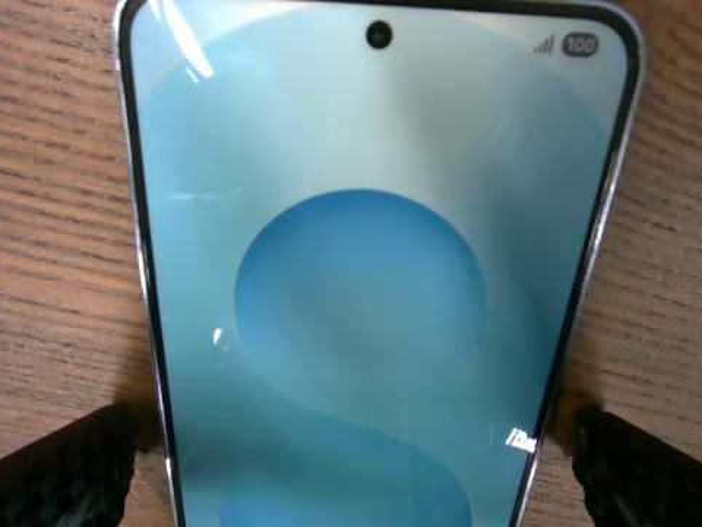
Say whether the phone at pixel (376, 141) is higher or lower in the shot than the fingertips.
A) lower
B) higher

B

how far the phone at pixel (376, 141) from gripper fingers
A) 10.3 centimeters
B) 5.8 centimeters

B

